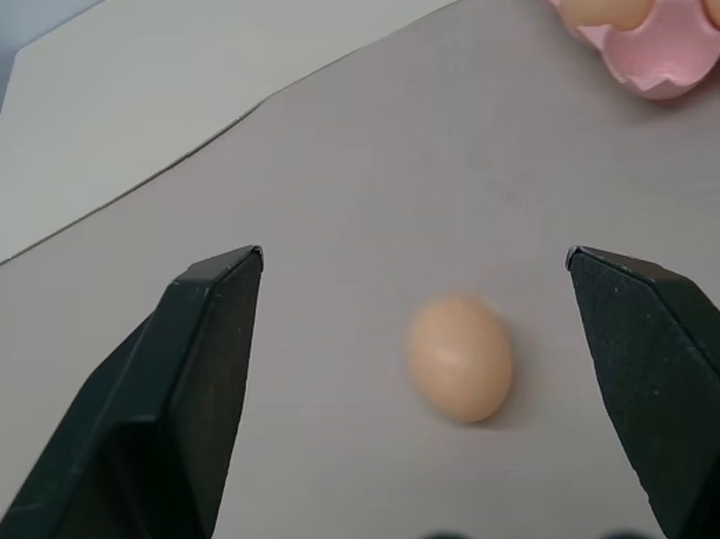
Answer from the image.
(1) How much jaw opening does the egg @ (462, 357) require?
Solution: 38 mm
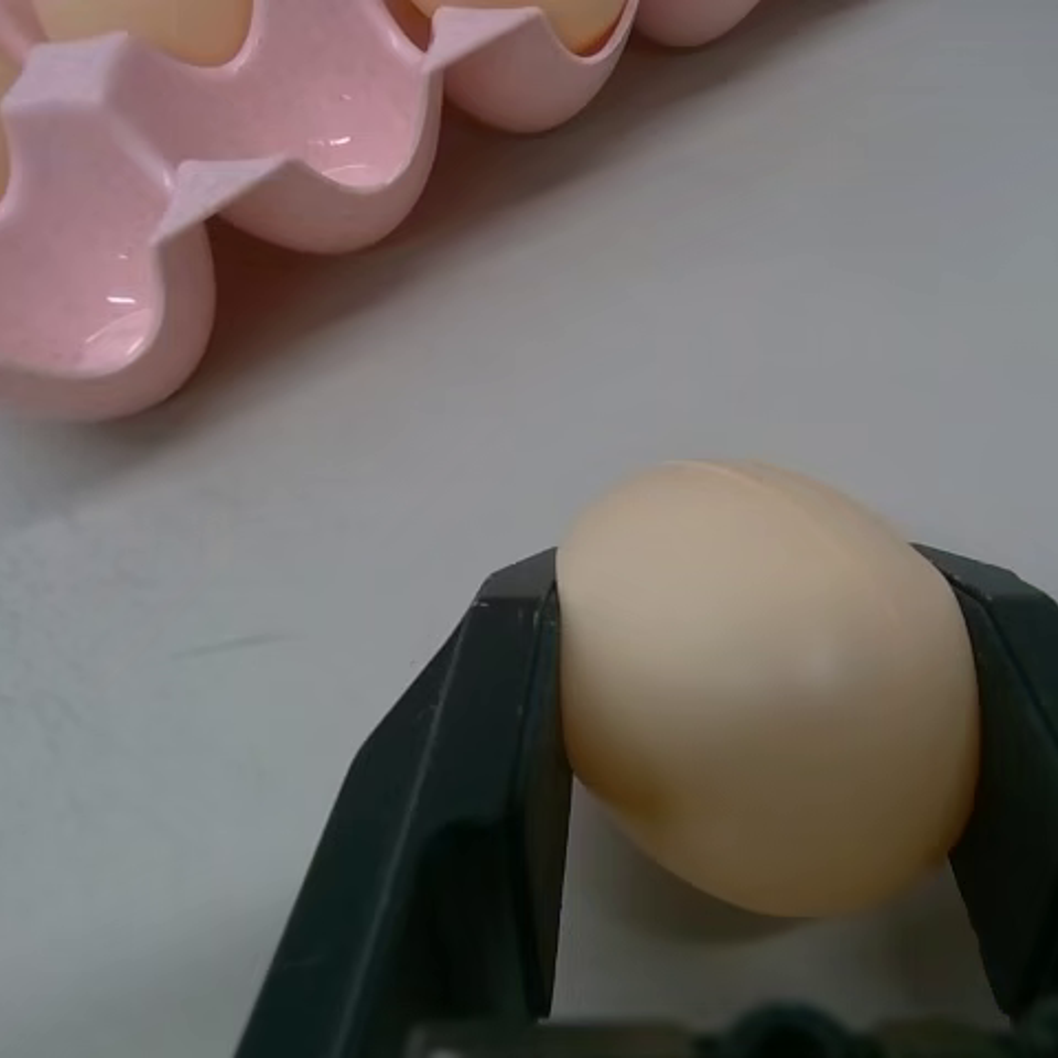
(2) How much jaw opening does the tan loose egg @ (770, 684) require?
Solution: 36 mm
